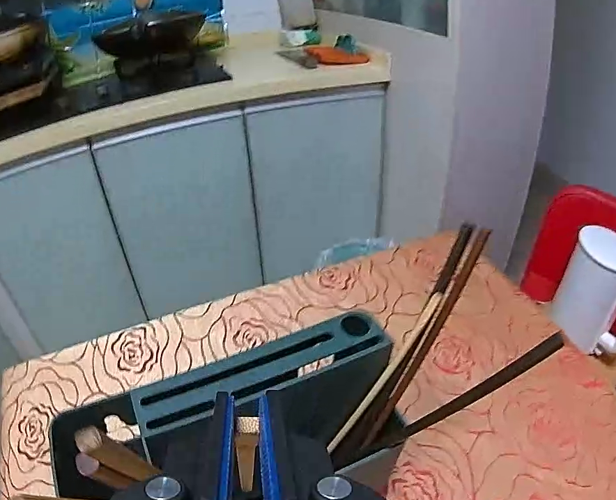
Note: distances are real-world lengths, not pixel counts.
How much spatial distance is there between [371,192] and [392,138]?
0.191 meters

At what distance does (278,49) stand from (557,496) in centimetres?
132.0

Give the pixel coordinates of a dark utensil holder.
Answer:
(242, 390)

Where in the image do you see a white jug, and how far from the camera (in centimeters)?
[597,292], 64.6 centimeters

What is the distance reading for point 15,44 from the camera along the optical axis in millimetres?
811

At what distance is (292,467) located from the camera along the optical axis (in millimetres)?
84

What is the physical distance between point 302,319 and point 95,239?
29.27 inches

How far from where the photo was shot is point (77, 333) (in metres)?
1.138

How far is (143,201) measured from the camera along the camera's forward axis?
996mm

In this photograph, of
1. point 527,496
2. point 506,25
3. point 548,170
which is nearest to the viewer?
point 527,496

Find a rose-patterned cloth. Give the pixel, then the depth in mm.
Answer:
(506, 466), 335 mm

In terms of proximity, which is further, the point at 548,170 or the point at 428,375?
the point at 548,170

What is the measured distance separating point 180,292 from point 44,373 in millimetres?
786

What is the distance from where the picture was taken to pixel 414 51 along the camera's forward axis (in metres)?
0.912

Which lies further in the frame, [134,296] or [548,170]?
[548,170]

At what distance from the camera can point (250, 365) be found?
24.1cm

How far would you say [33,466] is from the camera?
321mm

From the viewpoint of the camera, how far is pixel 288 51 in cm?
121.0

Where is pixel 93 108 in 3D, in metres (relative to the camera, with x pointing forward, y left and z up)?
(0.892, 0.491, 0.351)

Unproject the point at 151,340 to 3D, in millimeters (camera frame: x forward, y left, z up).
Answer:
(461, 178, -102)
